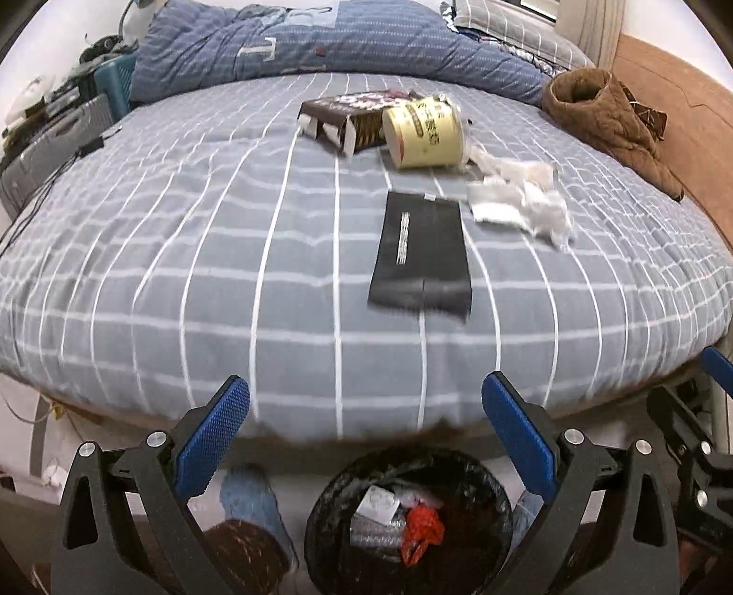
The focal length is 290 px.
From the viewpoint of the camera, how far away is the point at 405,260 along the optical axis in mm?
182

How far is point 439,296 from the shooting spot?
16.7 cm

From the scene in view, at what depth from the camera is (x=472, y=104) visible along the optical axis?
0.554 meters

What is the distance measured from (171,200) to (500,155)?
39.3cm

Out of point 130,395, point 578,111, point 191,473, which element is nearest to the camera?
point 191,473

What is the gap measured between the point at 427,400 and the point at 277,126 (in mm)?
380

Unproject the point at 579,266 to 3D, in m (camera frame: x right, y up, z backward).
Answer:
(0.175, 0.026, -0.191)

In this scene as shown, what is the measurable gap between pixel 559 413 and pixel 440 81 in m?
0.973

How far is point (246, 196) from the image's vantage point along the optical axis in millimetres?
214

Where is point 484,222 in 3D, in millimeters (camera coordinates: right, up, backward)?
(96, 61, -216)

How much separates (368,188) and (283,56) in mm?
786

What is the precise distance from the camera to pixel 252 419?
154mm

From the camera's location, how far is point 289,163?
263 mm

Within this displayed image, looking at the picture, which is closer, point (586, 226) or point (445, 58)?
point (586, 226)

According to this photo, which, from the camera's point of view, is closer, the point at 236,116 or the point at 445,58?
the point at 236,116

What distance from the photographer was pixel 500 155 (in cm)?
32.5

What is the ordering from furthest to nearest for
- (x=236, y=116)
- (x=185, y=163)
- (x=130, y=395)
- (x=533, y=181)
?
(x=236, y=116), (x=185, y=163), (x=533, y=181), (x=130, y=395)

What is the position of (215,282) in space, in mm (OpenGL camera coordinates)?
(-93, 9, -162)

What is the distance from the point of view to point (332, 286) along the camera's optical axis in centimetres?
17.1

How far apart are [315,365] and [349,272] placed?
60mm

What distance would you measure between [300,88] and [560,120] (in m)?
0.701

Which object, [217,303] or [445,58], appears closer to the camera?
[217,303]

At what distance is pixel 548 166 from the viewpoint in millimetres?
221
